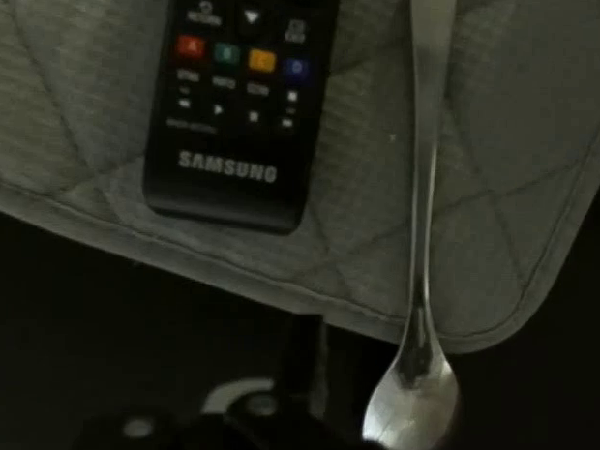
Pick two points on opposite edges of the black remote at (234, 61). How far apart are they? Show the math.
True span ≈ 4.2 cm
Edges: (163, 50), (326, 76)
Apparent span = √((326 - 163)² + (76 - 50)²) = 165 px
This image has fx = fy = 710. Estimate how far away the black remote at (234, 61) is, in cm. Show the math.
Distance = focal length · true span / apparent span = 710 · 4.2 / 165 = 18.1 cm
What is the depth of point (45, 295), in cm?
21.9
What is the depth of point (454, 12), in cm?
20.9
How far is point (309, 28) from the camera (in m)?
0.185
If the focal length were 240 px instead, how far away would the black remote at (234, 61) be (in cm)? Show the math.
Distance = focal length · true span / apparent span = 240 · 4.2 / 165 = 6.1 cm
